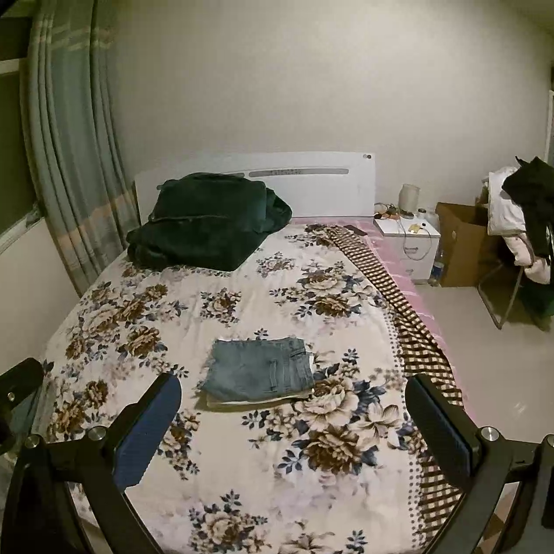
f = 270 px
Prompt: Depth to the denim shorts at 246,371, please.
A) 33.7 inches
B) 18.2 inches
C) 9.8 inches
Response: A

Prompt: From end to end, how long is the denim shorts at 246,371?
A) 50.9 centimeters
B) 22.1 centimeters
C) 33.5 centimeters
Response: C

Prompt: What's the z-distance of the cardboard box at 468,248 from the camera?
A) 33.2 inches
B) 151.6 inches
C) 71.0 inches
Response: C

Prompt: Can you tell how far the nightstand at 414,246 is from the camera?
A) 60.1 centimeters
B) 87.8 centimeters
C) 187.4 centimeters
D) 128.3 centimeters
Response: C

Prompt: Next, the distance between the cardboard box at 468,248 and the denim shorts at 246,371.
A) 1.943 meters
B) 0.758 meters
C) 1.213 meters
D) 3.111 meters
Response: A

